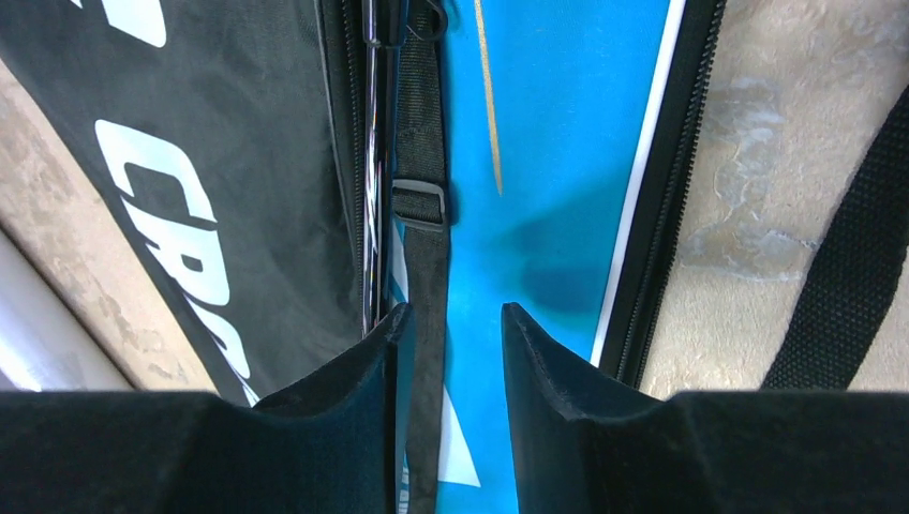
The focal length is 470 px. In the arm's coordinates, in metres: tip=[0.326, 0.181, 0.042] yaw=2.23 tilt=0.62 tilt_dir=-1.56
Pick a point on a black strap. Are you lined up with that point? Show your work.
Black strap: at (857, 267)
Spot straight below the gripper: (487, 281)
Offset right in the picture ≈ 0.100 m
Offset up in the picture ≈ 0.029 m
Picture right, in the arm's axes = (cos(yaw), sin(yaw)) = (cos(2.23), sin(2.23)) = (-0.612, 0.790)
Picture up, in the arm's axes = (-sin(yaw), cos(yaw)) = (-0.790, -0.612)
Move = offset right × picture right + offset up × picture up = 0.100 × (-0.612, 0.790) + 0.029 × (-0.790, -0.612) = (-0.084, 0.061) m
Goal = tip + move = (0.326, 0.181) + (-0.084, 0.061) = (0.242, 0.242) m
Length of the move = √((-0.084)² + 0.061²) = 0.104 m
Lined up (within 0.02 m)? 0.104 ≥ 0.02, so no
